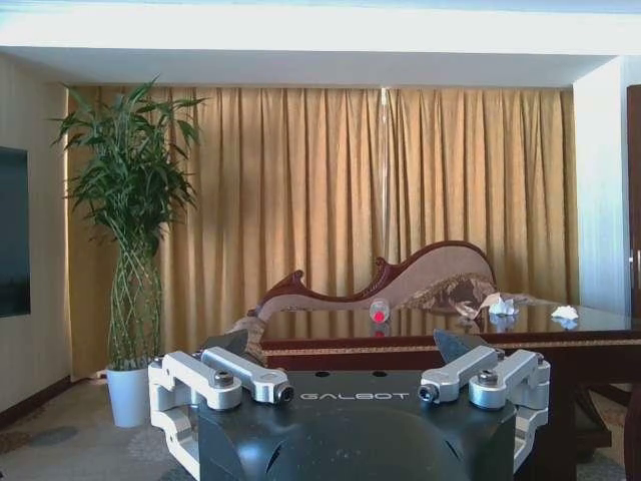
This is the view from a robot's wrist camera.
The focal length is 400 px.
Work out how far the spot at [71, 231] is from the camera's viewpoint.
10.0 ft or so.

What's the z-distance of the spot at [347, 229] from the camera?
About 10.6 ft.

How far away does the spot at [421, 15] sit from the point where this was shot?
The spot at [421, 15] sits about 8.0 ft away.

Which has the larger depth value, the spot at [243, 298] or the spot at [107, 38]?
I think the spot at [243, 298].

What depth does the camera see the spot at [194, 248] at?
Depth: 10.3 ft.

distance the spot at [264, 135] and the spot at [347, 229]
roughly 3.3 ft

